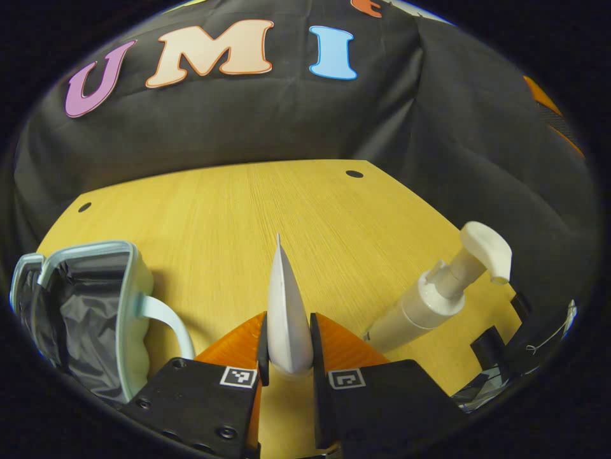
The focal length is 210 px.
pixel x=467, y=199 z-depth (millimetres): 727
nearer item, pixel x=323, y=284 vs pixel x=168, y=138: pixel x=323, y=284
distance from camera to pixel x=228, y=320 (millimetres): 210
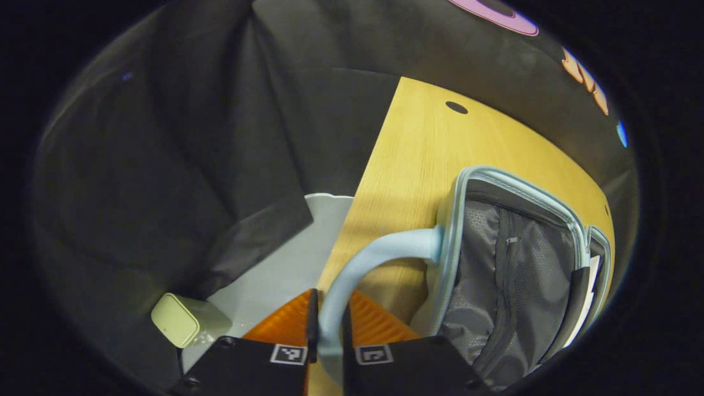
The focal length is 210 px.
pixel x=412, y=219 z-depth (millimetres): 205
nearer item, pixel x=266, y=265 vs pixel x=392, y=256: pixel x=392, y=256
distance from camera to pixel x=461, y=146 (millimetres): 289
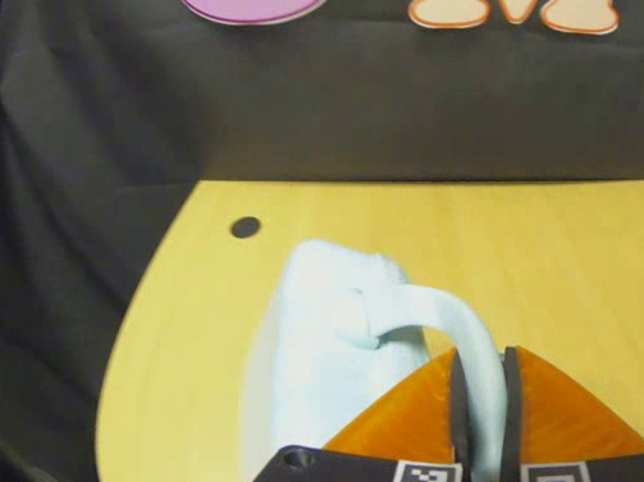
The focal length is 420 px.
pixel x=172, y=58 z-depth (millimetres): 576
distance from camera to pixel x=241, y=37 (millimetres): 541
